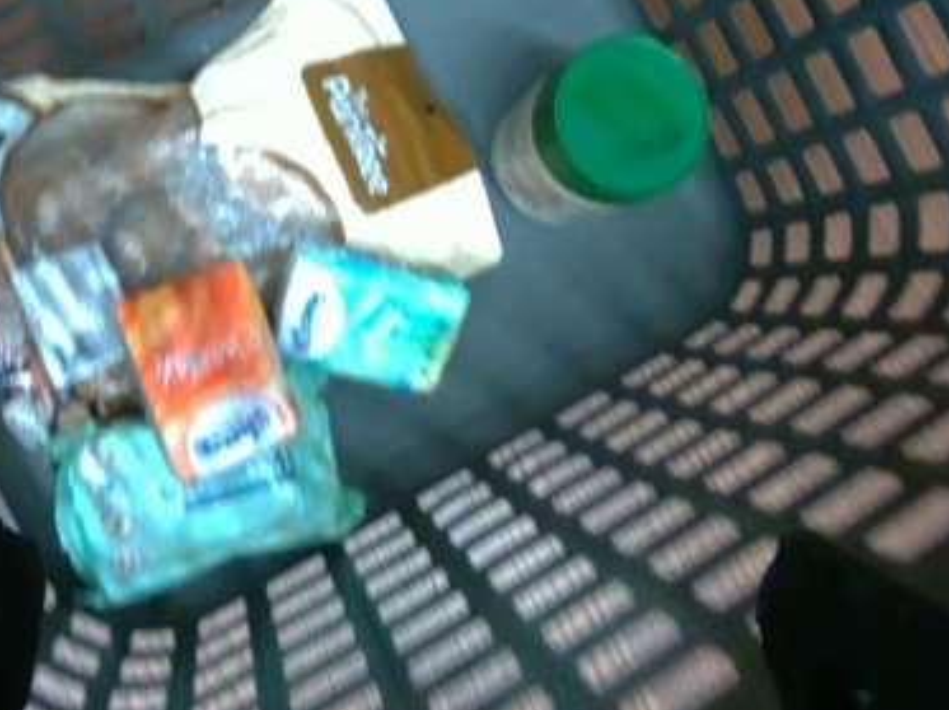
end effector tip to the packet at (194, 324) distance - 239 millimetres.
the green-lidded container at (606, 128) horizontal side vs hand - Right.
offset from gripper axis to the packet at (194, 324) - Left 76 millimetres and down 87 millimetres.
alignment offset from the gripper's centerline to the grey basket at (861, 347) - Right 170 millimetres and down 82 millimetres.
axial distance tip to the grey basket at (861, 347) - 185 millimetres.
